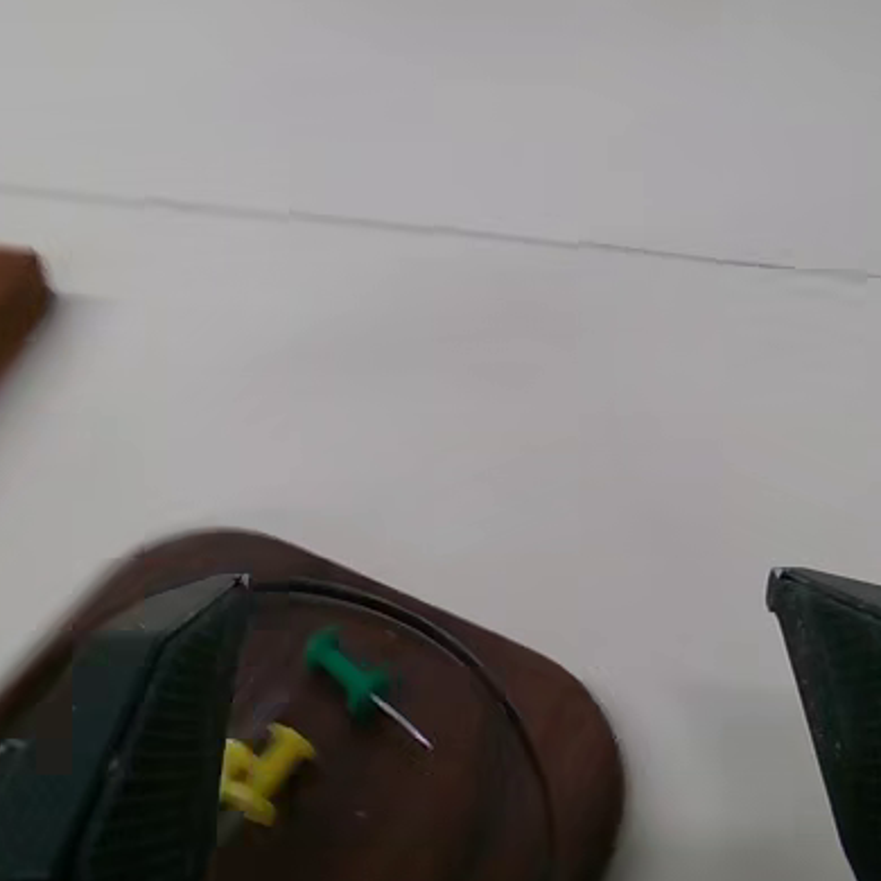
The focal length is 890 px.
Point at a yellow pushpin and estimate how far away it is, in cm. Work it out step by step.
Pixel: (256, 775)
Edge pixels: (234, 808), (285, 725)
Apparent size = √((285 - 234)² + (808 - 725)²) = 97 px
Physical size ≈ 1.3 cm
Depth = focal length · physical size / apparent size = 890 · 1.3 / 97 = 11.9 cm
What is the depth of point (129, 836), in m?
0.064
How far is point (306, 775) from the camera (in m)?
0.124
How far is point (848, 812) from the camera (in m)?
0.087
